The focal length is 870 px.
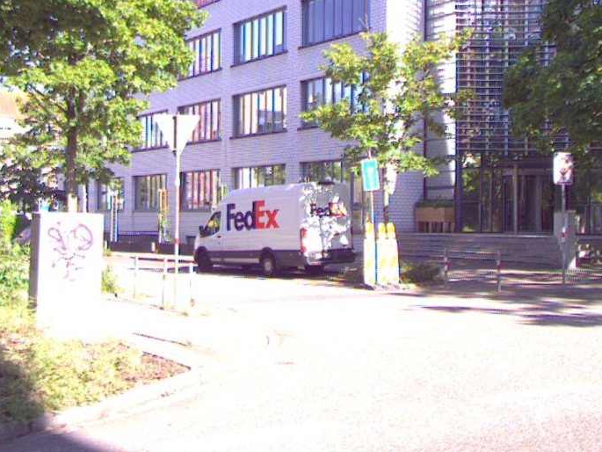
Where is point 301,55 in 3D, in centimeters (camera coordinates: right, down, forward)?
(-12, -727, 3856)

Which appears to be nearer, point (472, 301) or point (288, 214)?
point (472, 301)

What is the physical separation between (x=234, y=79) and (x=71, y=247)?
112 ft

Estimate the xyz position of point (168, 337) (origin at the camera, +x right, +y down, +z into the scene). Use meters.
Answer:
(-1.54, 1.23, 9.84)

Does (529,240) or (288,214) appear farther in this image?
(529,240)

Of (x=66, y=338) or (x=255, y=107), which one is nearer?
(x=66, y=338)

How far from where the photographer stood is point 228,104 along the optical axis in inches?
1709

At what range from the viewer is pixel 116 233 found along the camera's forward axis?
146 feet

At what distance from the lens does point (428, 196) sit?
113 ft

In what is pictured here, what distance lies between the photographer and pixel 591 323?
1266 centimetres

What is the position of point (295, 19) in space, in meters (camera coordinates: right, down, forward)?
(-0.33, -8.88, 38.82)

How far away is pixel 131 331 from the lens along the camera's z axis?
32.7ft

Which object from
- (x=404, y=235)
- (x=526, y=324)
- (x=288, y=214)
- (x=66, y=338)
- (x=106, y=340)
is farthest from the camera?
(x=404, y=235)

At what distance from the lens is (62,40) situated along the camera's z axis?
17.4 meters

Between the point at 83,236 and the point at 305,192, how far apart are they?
636 inches

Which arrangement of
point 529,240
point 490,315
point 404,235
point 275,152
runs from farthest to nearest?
1. point 275,152
2. point 404,235
3. point 529,240
4. point 490,315

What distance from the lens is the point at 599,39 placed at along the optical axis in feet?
69.2

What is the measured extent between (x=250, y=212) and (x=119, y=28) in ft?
37.1

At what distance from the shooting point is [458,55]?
34456mm

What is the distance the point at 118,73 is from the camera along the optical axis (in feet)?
64.2

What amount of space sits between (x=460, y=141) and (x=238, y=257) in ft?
51.1

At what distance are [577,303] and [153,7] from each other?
10488mm

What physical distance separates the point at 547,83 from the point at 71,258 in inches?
602
